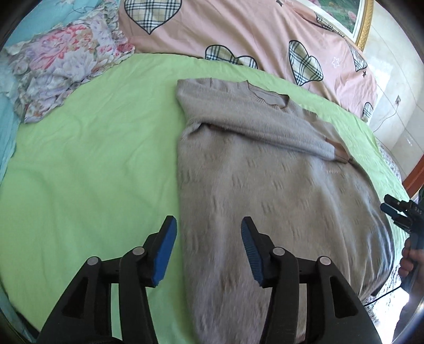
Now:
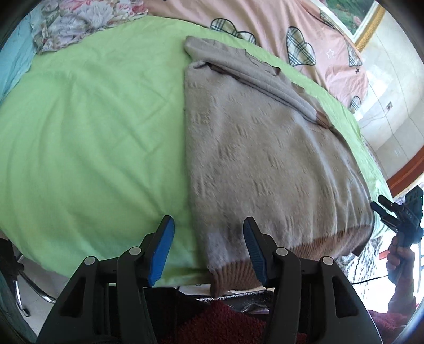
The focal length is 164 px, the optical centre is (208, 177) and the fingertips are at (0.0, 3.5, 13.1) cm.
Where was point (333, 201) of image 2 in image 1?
[349, 269]
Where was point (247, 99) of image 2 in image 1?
[256, 170]
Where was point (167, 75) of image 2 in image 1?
[157, 159]
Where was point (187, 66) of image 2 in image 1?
[180, 134]
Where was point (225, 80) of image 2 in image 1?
[227, 149]
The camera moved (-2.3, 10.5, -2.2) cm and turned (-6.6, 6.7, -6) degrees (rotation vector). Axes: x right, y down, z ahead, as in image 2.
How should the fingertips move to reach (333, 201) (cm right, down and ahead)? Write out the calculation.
Match in image 1: (349, 269)
Lens distortion: too large to triangulate
Depth: about 19.0 cm
Right of the camera: about 18.7 cm
Down from the camera: about 3.6 cm
From the fingertips = (right, down, depth) - fingertips = (18.7, 3.6, 19.0) - (0.0, 3.5, 13.1) = (18.7, 0.1, 5.9) cm
Between the fingers? no
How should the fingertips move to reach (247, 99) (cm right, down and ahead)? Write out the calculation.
Match in image 1: (256, 170)
Lens distortion: too large to triangulate
Depth: about 25.3 cm
Right of the camera: about 6.6 cm
Down from the camera: about -13.4 cm
From the fingertips = (right, down, depth) - fingertips = (6.6, -13.4, 25.3) - (0.0, 3.5, 13.1) = (6.6, -16.9, 12.2) cm
Between the fingers? no
